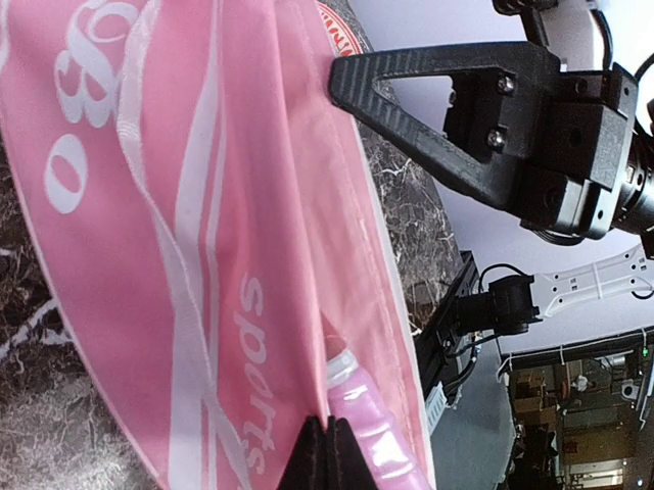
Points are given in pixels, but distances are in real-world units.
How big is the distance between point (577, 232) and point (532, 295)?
16.00 inches

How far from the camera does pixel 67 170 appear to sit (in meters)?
0.167

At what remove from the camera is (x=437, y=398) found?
0.449 meters

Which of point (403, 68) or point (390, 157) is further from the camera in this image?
point (390, 157)

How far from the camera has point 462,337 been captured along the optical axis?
1.757 ft

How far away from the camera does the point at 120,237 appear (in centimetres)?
18.5

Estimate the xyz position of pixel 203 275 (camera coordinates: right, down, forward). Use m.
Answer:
(-0.071, 0.018, 0.210)

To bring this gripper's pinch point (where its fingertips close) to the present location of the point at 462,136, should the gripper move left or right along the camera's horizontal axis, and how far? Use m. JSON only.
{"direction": "right", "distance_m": 0.059}

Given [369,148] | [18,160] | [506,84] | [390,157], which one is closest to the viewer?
[506,84]

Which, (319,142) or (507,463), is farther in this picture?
(507,463)

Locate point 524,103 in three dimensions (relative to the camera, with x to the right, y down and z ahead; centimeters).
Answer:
(7.5, -5.2, 10.6)

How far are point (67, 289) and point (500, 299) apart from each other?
0.522 metres

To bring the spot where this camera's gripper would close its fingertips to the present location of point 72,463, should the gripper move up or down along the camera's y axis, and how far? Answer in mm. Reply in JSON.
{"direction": "down", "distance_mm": 68}

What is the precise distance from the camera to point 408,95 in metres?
0.637

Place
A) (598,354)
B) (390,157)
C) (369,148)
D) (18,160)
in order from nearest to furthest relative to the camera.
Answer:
1. (18,160)
2. (369,148)
3. (390,157)
4. (598,354)

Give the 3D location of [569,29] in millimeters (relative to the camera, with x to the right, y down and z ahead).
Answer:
(111, -96, 106)

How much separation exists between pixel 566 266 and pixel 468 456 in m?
0.425

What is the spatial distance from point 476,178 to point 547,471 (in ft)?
12.119

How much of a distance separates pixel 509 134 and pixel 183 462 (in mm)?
245

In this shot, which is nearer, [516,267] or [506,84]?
[506,84]

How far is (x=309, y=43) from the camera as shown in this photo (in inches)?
4.53

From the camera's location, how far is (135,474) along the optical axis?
0.161m

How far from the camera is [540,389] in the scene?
3254mm

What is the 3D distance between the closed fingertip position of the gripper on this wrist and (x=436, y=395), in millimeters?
423

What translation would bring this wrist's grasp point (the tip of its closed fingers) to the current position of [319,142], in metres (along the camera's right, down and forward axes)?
(-0.002, -0.091, 0.031)

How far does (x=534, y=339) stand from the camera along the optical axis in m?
0.679

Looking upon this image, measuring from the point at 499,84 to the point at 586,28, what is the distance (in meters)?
0.059
